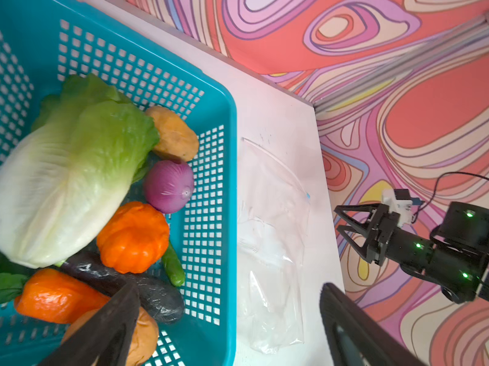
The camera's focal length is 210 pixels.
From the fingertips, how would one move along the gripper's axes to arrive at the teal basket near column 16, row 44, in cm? left: 19.9 cm, up: 10.8 cm, forward: 16.8 cm
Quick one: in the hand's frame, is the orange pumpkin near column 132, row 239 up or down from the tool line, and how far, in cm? down: 6.6 cm
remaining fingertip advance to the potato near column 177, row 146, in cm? about 22.2 cm
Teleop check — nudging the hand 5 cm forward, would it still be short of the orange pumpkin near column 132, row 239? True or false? true
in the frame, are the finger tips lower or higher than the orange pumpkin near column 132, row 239 lower
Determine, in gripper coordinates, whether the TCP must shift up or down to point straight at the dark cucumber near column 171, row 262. down
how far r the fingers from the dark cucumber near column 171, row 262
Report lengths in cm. about 22.0 cm
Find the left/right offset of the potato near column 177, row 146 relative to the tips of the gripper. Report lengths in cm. left: 7.1 cm
